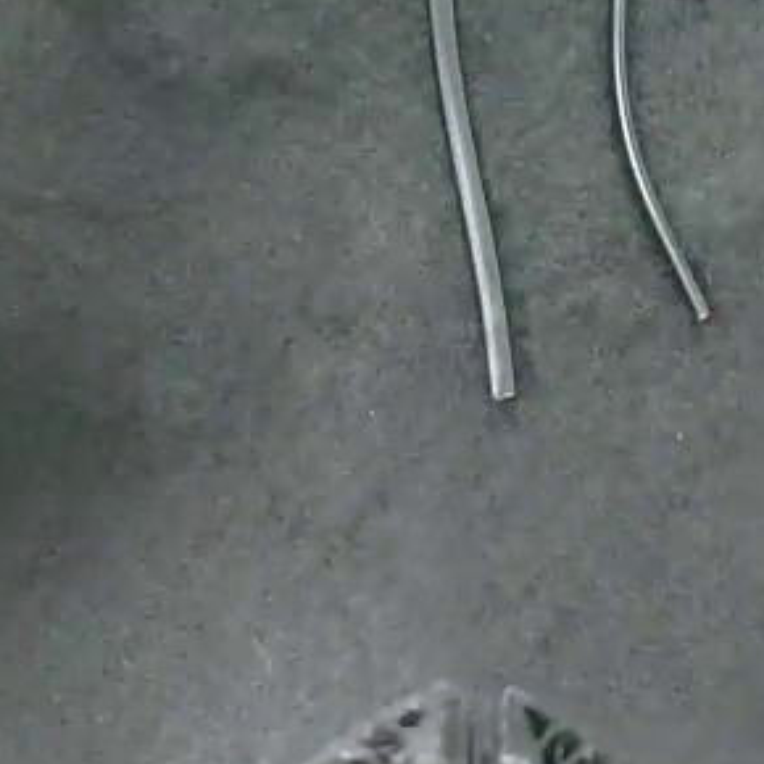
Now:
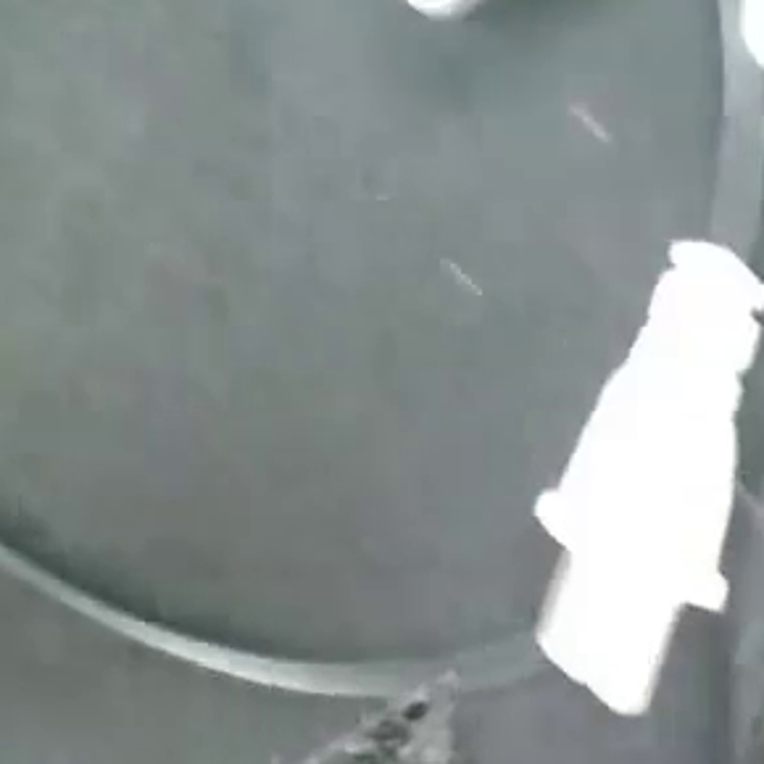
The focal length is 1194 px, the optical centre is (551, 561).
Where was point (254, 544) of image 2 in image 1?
out of view
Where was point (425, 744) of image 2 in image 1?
moved
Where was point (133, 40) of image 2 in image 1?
out of view
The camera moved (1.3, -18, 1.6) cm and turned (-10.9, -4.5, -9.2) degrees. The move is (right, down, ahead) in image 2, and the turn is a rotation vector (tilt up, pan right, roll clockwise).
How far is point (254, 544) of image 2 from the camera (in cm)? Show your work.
Same point in image 1: out of view, so can't triangulate
Depth by eye ≈ 16.3 cm
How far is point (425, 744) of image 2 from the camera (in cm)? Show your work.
Same point in image 1: it moved, so can't triangulate
Depth by eye ≈ 12.0 cm
